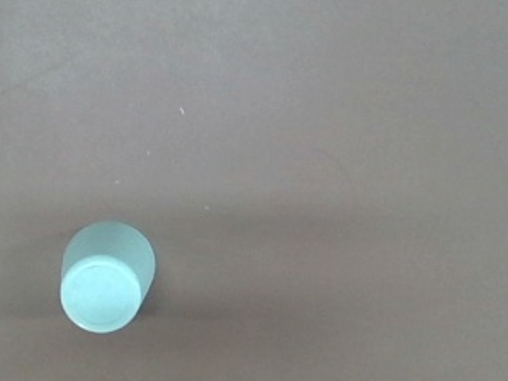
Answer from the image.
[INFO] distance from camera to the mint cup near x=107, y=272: 45 cm
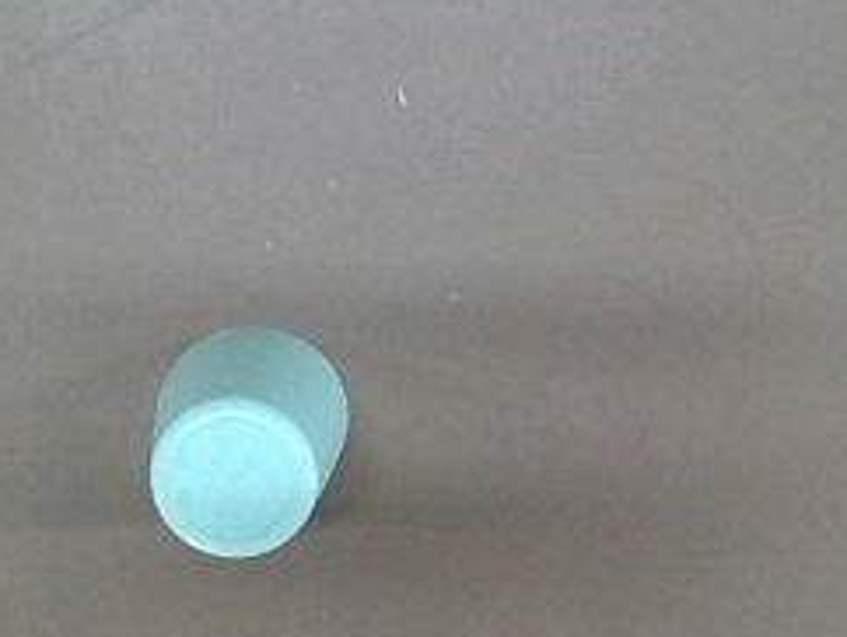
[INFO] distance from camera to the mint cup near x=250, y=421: 45 cm
